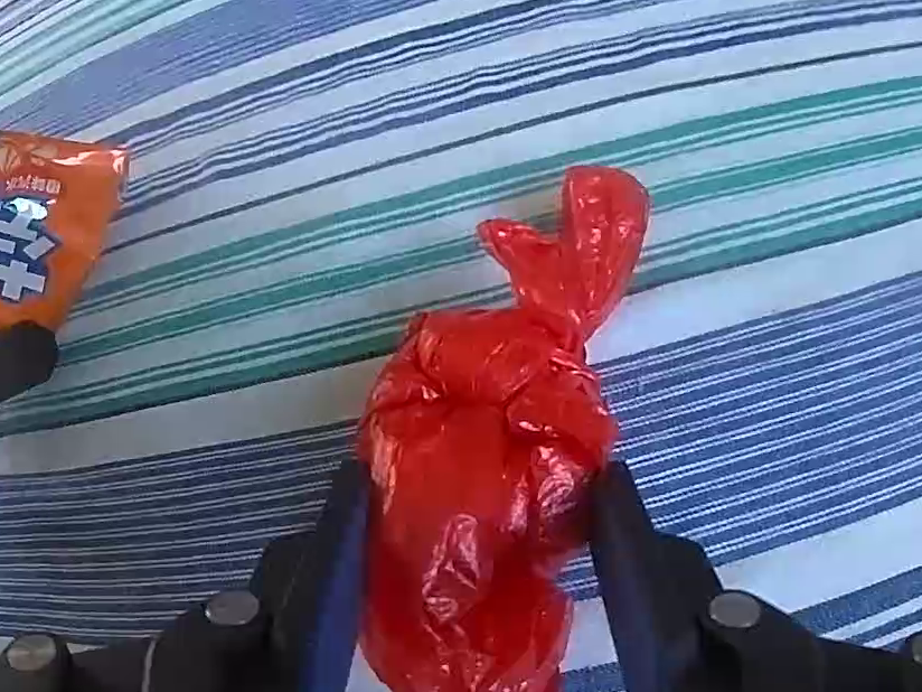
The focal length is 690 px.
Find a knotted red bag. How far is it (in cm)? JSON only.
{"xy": [483, 438], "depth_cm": 11.3}
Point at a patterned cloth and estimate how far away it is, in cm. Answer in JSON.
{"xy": [894, 357], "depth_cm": 13.5}
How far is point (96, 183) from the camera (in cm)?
18.2
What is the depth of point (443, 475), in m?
0.11
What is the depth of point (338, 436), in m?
0.15
